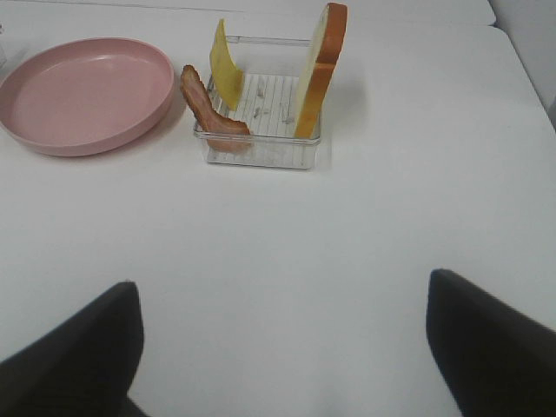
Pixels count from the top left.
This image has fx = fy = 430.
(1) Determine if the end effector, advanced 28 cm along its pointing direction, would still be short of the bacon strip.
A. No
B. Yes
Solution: B. Yes
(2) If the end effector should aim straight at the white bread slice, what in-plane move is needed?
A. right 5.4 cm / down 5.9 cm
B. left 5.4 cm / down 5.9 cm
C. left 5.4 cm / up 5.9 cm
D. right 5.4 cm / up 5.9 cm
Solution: D. right 5.4 cm / up 5.9 cm
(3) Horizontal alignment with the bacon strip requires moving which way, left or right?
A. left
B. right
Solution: A. left
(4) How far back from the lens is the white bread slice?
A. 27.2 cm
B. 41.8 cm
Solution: B. 41.8 cm
